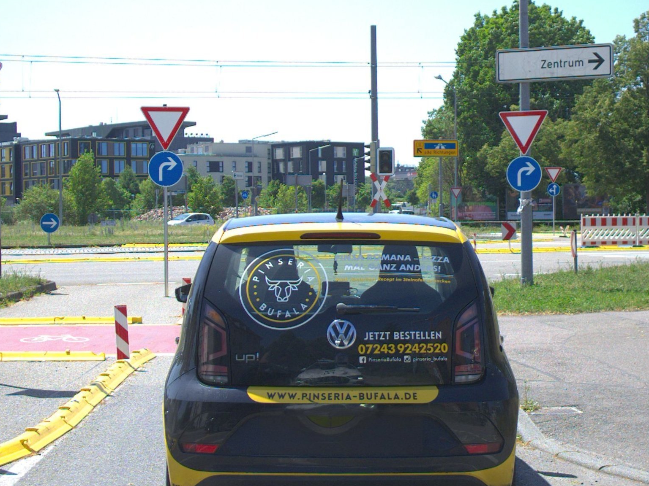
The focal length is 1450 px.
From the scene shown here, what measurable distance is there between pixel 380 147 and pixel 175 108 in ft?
90.3

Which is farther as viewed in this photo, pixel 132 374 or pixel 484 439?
pixel 132 374

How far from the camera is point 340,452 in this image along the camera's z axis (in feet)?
19.9

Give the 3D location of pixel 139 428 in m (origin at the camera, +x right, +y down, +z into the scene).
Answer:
(-1.27, 1.27, 9.95)

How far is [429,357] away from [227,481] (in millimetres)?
1000

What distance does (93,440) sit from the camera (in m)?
9.42

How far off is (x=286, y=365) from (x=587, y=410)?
4758 mm

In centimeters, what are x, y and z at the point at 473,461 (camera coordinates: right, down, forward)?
(63, 92, 611)

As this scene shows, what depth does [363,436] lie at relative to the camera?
20.1 ft

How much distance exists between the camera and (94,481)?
8146 millimetres

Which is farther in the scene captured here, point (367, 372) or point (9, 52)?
point (9, 52)

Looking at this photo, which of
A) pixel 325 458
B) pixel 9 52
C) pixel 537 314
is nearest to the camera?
pixel 325 458

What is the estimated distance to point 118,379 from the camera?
12.1 m

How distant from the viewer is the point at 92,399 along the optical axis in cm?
1086

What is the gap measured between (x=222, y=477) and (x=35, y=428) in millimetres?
3948

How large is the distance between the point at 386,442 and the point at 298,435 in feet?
1.23

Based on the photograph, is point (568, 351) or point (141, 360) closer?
point (141, 360)

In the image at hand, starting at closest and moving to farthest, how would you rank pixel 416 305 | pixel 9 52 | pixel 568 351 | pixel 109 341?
pixel 416 305 < pixel 568 351 < pixel 9 52 < pixel 109 341

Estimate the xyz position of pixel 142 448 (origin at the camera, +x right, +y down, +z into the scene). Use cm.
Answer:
(-116, 131, 923)

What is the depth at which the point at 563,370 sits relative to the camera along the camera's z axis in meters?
12.5

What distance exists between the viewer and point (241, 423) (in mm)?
6061

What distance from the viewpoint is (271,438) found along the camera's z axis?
604 cm

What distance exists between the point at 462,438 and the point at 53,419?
16.3ft
